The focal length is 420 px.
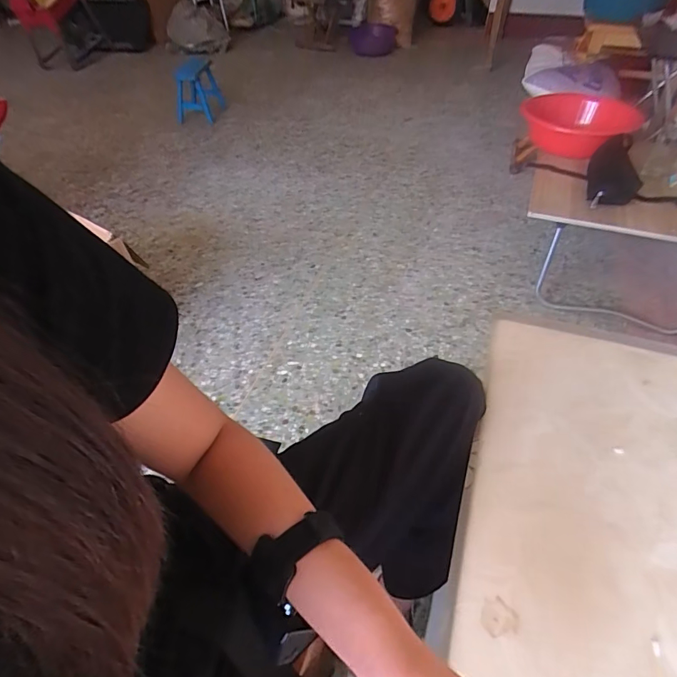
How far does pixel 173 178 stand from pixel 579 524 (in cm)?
196.9

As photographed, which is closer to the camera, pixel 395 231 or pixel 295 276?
pixel 295 276

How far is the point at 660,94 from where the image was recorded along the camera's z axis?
5.546 feet

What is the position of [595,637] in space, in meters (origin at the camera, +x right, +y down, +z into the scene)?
(0.218, 0.253, 0.359)

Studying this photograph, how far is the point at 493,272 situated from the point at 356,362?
589mm

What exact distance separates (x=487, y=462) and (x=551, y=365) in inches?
7.17

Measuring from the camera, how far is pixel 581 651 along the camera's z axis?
353mm

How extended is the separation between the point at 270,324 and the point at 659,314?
1068 mm

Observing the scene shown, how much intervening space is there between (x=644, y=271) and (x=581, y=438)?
1.050 metres

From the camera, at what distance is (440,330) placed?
3.882ft

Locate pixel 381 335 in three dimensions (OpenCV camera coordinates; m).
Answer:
(0.118, -0.008, 1.166)

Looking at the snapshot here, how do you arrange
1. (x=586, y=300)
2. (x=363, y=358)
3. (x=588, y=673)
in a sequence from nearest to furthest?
(x=588, y=673) → (x=363, y=358) → (x=586, y=300)

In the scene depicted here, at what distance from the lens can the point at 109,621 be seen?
0.559 ft

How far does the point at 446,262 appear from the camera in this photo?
140.5 cm

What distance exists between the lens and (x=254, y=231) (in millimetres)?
1585

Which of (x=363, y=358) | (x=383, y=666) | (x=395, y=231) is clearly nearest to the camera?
(x=383, y=666)

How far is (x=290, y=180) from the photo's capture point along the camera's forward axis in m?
1.929

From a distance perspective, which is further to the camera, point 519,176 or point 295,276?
point 519,176

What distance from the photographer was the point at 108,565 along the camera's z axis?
6.48 inches

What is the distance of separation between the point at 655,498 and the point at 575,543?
0.345ft

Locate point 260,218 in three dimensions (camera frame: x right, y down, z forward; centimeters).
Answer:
(-30.0, -46.4, 163.4)

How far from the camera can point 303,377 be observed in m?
1.065
